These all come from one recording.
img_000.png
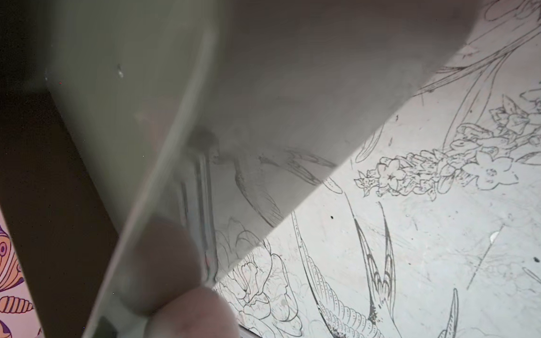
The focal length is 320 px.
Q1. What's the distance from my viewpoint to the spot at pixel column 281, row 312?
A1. approx. 32.1 centimeters

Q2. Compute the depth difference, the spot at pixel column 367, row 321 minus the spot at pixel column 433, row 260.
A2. approx. 4.1 centimeters

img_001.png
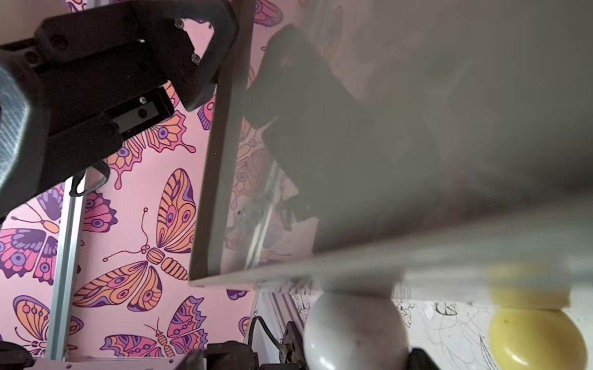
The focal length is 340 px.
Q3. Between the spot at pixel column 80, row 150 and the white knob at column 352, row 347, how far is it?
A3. approx. 15.1 centimeters

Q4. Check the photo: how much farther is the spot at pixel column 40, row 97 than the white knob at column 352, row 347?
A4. approx. 2.8 centimeters

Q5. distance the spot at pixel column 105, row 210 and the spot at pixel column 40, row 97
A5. approx. 62.5 centimeters

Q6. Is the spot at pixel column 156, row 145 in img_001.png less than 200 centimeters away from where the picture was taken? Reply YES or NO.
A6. YES

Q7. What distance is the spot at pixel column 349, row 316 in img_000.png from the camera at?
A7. approx. 26.6 centimeters

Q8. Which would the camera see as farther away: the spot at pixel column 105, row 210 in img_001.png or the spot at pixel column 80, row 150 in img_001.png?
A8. the spot at pixel column 105, row 210 in img_001.png

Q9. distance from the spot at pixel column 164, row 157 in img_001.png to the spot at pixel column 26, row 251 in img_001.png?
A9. approx. 29.7 centimeters

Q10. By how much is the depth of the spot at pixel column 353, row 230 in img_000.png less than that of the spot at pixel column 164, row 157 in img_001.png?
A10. 40.7 centimeters

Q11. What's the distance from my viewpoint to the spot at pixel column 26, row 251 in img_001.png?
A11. approx. 64.0 centimeters

